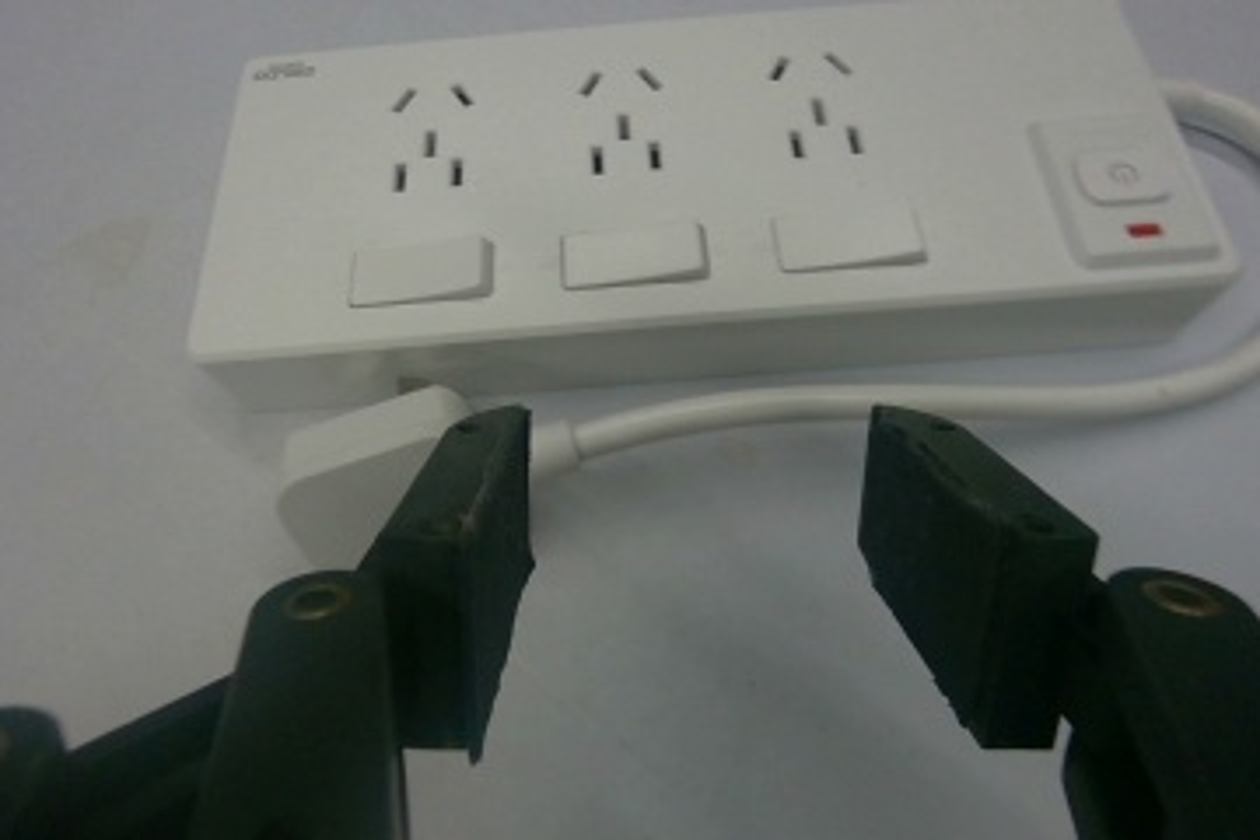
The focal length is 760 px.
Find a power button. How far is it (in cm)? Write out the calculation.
Position in the image: (1118, 173)
Edges: (1080, 180), (1160, 173)
Apparent span = sqrt((1160 - 1080)**2 + (180 - 173)**2) = 80 px
True span ~ 1.7 cm
Depth = focal length * true span / apparent span = 760 * 1.7 / 80 = 16.1 cm
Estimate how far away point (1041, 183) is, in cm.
16.0
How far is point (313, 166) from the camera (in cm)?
17.3
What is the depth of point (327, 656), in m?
0.06
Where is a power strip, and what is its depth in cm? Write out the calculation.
Position in the image: (827, 187)
Edges: (210, 235), (1187, 160)
Apparent span = sqrt((1187 - 210)**2 + (235 - 160)**2) = 980 px
True span ~ 21.1 cm
Depth = focal length * true span / apparent span = 760 * 21.1 / 980 = 16.4 cm
